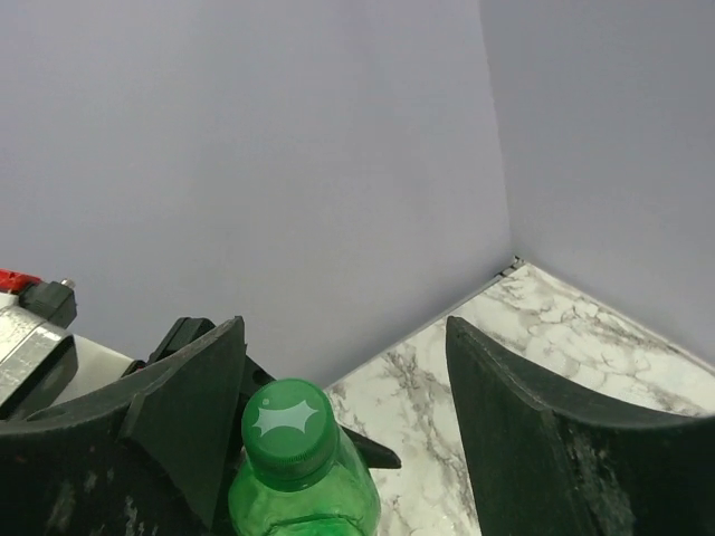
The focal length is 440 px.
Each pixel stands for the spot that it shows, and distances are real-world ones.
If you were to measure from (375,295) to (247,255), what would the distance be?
26.8cm

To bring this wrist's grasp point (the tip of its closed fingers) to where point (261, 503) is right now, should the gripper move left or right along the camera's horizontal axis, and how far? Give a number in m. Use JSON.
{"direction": "left", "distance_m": 0.030}

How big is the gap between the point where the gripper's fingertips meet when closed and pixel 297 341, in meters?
0.660

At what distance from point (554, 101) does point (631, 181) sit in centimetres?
16.5

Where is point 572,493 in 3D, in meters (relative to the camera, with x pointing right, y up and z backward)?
(0.029, -0.031, -0.060)

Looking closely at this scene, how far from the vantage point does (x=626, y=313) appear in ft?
2.499

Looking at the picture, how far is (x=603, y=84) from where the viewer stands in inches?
22.78

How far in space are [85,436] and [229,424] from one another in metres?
0.068

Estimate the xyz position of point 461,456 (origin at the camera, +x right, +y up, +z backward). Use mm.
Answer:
(154, -282, -664)

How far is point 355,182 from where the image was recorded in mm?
704

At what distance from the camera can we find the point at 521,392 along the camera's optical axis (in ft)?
0.268

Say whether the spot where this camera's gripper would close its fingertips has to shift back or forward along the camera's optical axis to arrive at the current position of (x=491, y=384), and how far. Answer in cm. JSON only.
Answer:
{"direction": "back", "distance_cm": 5.7}

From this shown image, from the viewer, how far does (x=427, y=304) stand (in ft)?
2.984

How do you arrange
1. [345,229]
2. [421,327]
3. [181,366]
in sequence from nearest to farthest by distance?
[181,366], [345,229], [421,327]

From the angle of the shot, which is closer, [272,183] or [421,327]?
[272,183]

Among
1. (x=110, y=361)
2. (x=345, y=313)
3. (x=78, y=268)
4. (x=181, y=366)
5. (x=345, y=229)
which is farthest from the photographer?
(x=345, y=313)

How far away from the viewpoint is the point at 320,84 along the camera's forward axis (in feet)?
1.993

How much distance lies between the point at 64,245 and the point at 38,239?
27 mm

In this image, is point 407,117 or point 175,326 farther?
point 407,117

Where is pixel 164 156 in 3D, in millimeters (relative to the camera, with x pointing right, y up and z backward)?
(-250, 146, -555)

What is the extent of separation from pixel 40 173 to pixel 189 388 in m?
0.538

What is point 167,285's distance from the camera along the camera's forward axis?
0.631 metres

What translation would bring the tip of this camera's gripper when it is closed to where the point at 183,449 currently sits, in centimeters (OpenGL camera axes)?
(-3.4, -2.1, 5.1)

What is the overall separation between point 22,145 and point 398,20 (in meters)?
0.501

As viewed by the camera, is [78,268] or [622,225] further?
[622,225]

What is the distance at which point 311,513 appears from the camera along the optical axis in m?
0.159

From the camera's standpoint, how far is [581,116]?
63.5 cm
